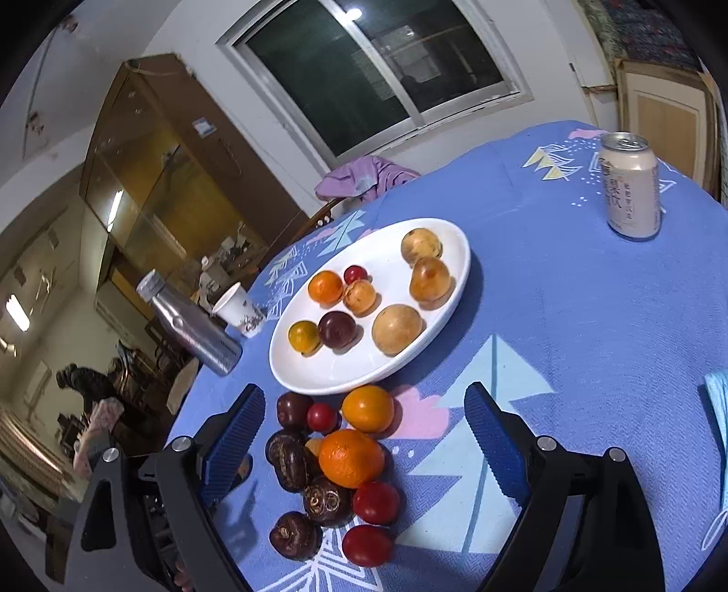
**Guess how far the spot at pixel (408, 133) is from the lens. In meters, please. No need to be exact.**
Estimated at 1.21 meters.

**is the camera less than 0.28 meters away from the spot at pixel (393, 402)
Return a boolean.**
True

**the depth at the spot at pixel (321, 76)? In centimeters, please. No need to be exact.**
108 centimeters from the camera.

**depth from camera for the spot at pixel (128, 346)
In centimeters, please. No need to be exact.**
I'd say 308 centimeters.

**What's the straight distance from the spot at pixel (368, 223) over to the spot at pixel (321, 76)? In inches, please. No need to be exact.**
48 inches or so.

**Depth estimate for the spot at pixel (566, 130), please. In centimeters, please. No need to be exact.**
Somewhere near 34 centimeters.

